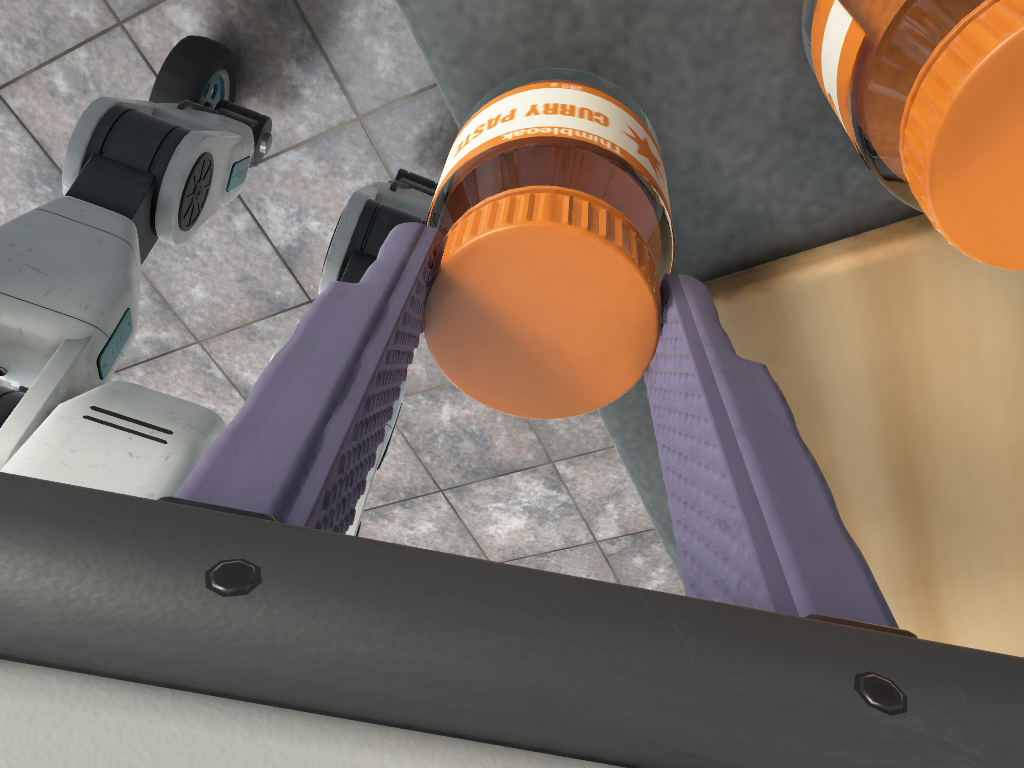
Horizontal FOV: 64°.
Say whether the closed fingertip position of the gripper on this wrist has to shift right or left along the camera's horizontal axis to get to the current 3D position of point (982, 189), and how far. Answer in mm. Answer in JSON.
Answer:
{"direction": "right", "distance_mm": 87}

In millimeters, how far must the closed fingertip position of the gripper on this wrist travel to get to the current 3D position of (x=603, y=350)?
24

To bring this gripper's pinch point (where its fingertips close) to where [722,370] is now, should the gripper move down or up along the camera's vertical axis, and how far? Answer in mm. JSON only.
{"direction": "down", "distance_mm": 20}

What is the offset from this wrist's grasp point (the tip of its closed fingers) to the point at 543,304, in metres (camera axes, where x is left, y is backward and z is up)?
(0.001, 0.020, -0.004)

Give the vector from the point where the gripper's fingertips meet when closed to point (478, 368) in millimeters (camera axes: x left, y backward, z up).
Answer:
(16, 6, -19)

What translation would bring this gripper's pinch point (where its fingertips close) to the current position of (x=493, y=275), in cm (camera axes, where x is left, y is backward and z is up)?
(1.2, 2.3, 0.2)

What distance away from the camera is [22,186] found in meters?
1.359

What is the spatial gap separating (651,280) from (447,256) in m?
0.046

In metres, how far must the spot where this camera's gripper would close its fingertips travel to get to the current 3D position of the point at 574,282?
0.025

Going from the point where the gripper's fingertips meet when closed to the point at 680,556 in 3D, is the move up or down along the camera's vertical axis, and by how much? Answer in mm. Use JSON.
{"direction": "down", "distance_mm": 52}

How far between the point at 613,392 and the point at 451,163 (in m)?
0.074

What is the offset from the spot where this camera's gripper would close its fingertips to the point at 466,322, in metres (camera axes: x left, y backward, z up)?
(0.019, 0.015, -0.008)

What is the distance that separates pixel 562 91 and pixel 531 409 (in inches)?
3.42

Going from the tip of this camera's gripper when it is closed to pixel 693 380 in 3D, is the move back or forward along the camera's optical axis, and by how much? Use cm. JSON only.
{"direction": "back", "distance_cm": 5.3}

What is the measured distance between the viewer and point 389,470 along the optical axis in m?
1.703

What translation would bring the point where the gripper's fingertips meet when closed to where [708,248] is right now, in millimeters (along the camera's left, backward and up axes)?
(-64, -95, 27)

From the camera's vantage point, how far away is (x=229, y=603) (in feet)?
0.227

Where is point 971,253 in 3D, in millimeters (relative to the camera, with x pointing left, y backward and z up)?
(-98, -175, 28)

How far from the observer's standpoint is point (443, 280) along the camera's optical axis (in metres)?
0.186

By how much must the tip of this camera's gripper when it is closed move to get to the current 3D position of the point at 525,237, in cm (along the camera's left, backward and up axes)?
(0.5, 3.0, 0.9)
